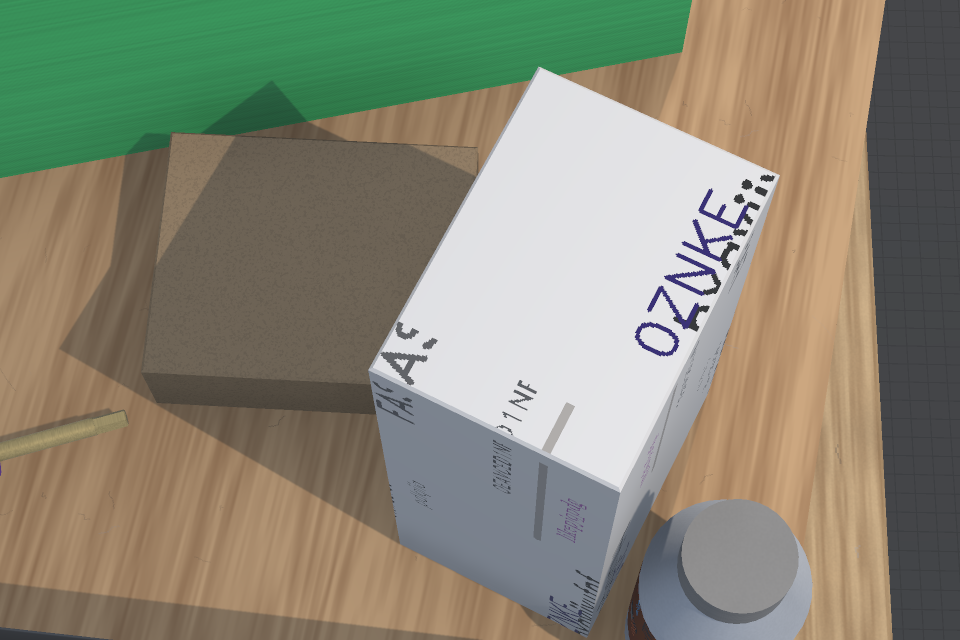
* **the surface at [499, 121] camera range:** 65 cm
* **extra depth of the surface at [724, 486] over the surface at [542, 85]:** 14 cm
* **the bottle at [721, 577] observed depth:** 50 cm
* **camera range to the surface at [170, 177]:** 61 cm
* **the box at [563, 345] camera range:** 45 cm
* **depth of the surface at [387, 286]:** 60 cm
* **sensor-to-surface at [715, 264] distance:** 45 cm
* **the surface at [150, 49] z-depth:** 59 cm
